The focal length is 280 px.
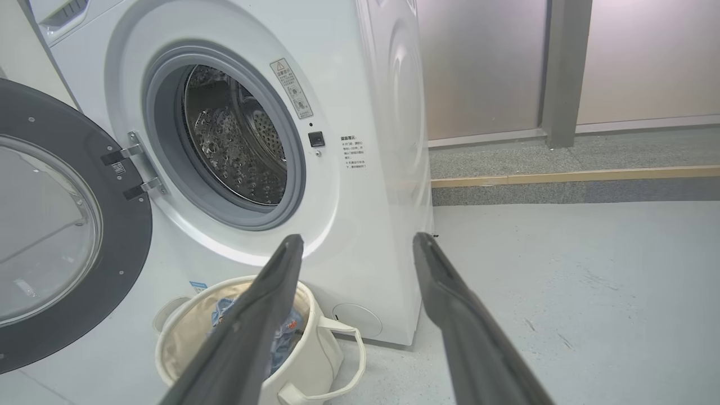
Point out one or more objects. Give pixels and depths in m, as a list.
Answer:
- wood-coloured strip [562, 178]: 0.923 m

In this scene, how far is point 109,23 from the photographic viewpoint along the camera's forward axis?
0.41m

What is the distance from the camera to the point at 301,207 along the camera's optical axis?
1.662 feet

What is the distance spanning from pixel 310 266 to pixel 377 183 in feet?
0.79

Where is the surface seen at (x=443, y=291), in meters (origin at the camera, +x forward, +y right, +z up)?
(0.080, 0.025, -0.027)

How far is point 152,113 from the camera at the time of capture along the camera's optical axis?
500 mm

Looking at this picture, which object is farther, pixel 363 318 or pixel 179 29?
pixel 363 318

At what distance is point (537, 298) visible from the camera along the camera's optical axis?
658 millimetres

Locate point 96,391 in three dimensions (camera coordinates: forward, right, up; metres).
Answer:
(0.654, -0.658, -0.484)

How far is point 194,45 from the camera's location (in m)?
0.41

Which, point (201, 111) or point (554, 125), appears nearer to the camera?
point (201, 111)

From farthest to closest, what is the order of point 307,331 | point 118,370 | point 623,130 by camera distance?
point 623,130
point 118,370
point 307,331

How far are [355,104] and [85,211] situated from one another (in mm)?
519

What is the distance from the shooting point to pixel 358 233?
0.46 meters

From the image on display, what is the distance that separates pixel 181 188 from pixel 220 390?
0.63 m

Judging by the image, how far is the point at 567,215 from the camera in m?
0.90

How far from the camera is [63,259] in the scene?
46.1 centimetres

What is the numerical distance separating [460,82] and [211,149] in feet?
3.33
